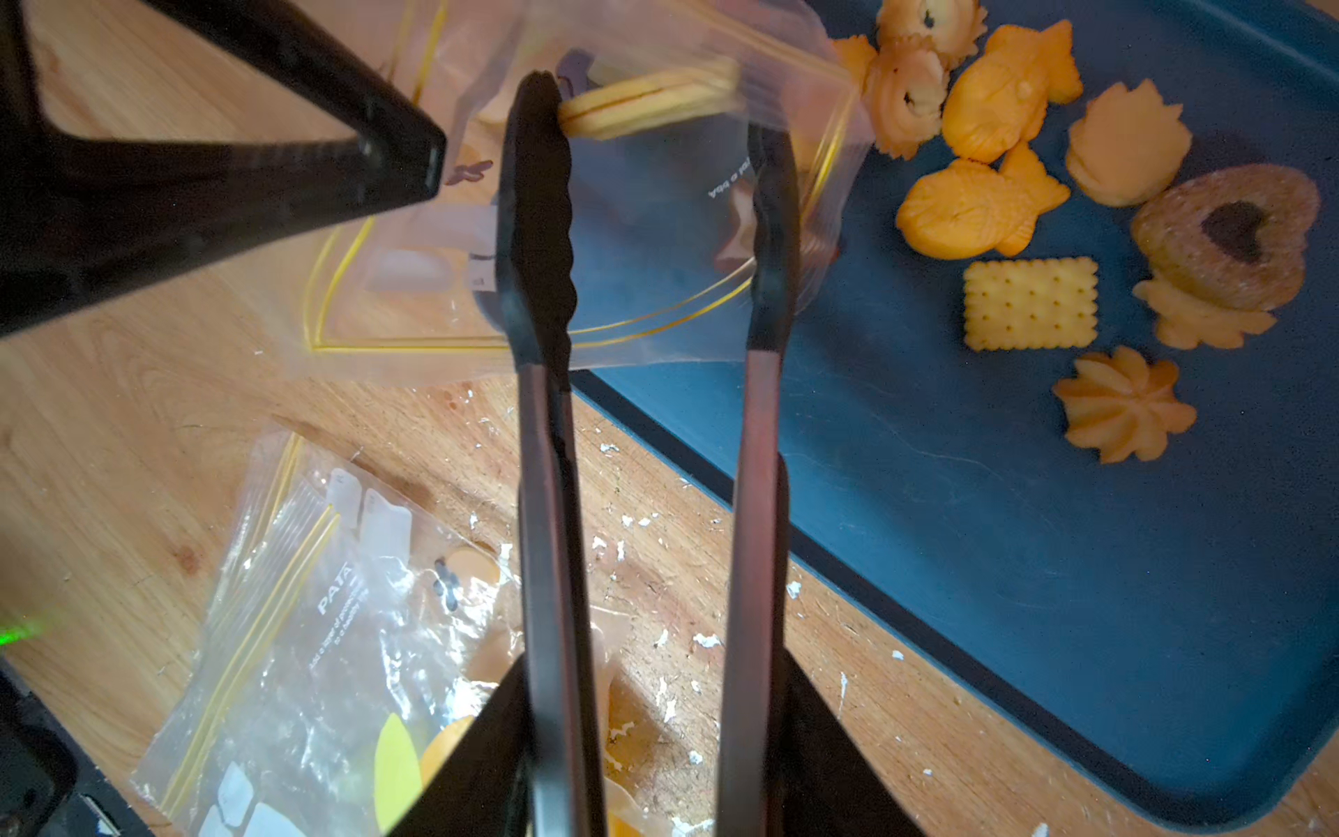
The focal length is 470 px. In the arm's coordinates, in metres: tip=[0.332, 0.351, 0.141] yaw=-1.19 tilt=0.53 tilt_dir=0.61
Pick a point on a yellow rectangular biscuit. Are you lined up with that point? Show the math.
Yellow rectangular biscuit: at (1029, 306)
Where the gripper would land: (692, 542)
Offset right in the image ≈ 0.135 m
Offset up in the image ≈ 0.096 m
Image right, in the arm's axes = (cos(yaw), sin(yaw)) = (cos(-1.19), sin(-1.19)) = (0.372, -0.928)
Image up, in the arm's axes = (-sin(yaw), cos(yaw)) = (0.928, 0.372)
Move = offset right * image right + offset up * image up = 0.135 * (0.372, -0.928) + 0.096 * (0.928, 0.372) = (0.139, -0.090) m
Target = tip + move = (0.332, 0.351) + (0.139, -0.090) = (0.471, 0.261) m
Length of the move = sqrt(0.139^2 + (-0.090)^2) = 0.166 m
Lined up (within 0.02 m)? 0.166 >= 0.02, so no
